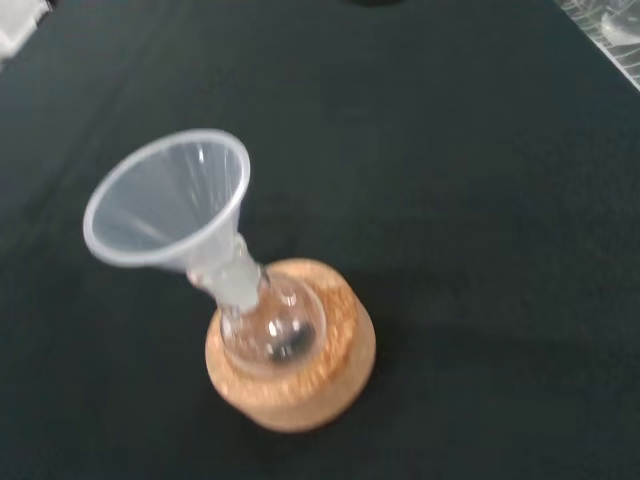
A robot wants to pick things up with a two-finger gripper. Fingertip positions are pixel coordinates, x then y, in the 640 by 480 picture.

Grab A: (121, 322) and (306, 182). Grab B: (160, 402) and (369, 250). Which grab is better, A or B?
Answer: A

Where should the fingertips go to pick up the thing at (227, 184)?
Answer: [[120, 315], [292, 167]]

